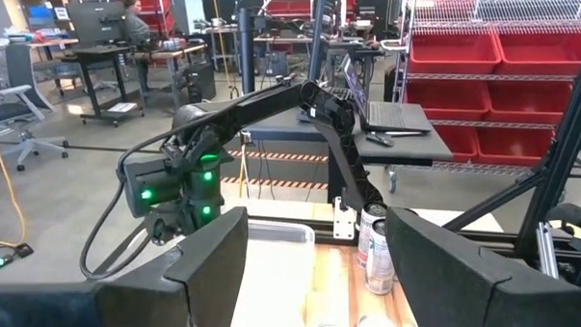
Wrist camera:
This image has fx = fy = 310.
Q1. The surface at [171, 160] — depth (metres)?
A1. 0.414

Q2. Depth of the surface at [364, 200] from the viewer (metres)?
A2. 0.687

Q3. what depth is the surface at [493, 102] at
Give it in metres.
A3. 2.273

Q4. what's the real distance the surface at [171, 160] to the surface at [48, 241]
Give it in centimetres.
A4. 232.2

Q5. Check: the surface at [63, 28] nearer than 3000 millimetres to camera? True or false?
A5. False

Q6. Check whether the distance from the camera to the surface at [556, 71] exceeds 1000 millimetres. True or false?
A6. True

